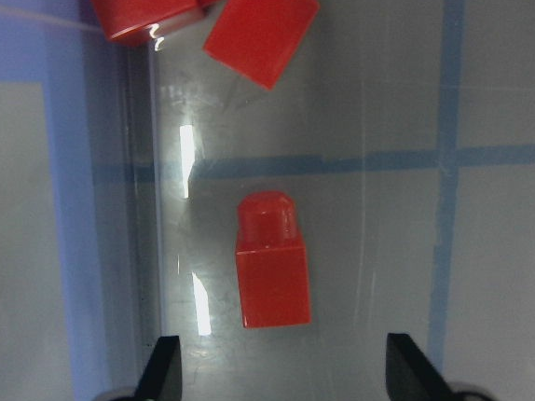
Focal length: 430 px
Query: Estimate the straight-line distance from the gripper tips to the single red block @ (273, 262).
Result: 1.6 in.
